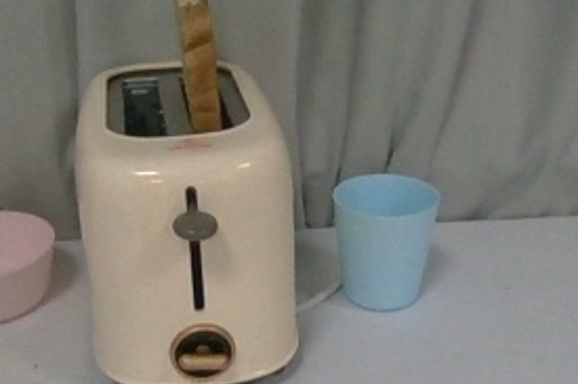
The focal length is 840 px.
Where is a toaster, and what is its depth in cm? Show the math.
Location: (183, 208)
Endpoints: (83, 233), (293, 219)
Apparent size = √((293 − 83)² + (233 − 219)²) = 210 px
True size ≈ 12.3 cm
Depth = focal length × true size / apparent size = 840 × 12.3 / 210 = 49.2 cm
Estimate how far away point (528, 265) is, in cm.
67.9
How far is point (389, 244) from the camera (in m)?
0.588
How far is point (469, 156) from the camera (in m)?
0.709
